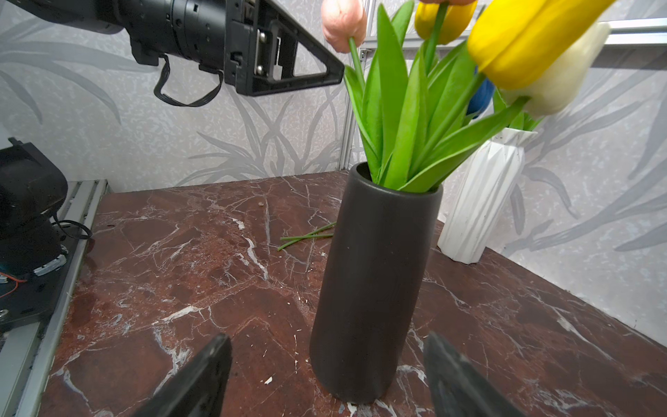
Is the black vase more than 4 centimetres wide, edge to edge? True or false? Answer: true
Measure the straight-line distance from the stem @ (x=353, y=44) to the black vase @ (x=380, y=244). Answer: about 13.3 centimetres
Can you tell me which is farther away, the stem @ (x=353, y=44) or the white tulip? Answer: the stem
